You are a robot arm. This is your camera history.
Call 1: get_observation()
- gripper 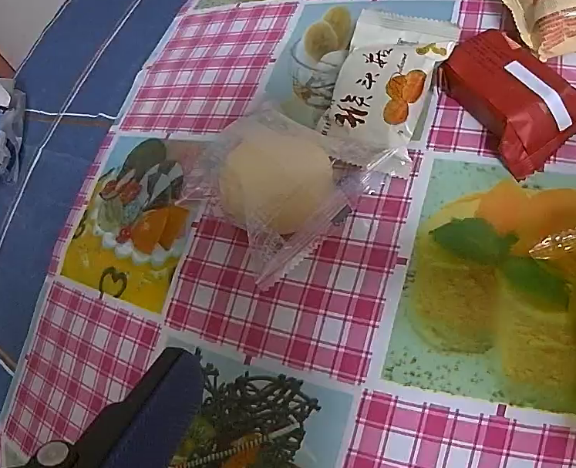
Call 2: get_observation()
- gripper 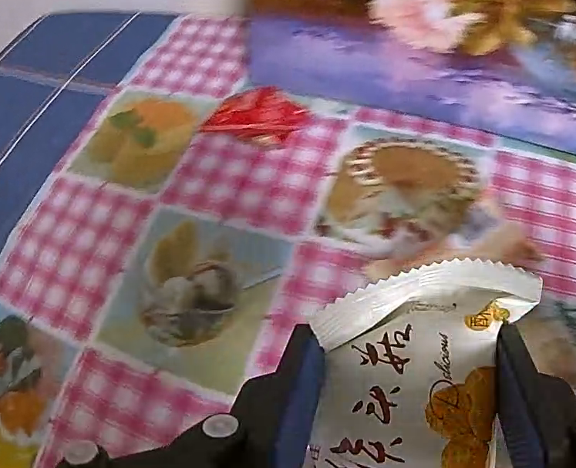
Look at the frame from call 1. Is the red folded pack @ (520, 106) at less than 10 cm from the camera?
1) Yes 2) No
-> 2
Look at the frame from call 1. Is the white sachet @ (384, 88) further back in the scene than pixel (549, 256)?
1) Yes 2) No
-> 1
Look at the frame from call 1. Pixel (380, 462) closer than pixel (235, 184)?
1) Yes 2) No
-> 1
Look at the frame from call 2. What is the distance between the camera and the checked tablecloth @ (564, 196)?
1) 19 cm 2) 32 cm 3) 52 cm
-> 2
